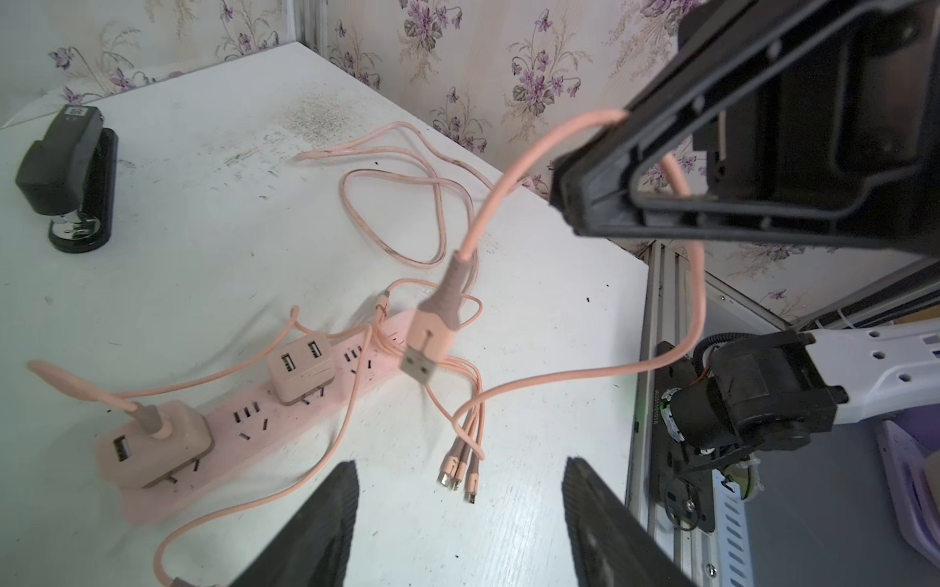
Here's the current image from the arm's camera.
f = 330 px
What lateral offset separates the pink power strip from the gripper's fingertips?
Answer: 6 inches to the left
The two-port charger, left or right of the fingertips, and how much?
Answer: 4 inches to the left
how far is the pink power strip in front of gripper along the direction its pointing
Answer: 4 inches
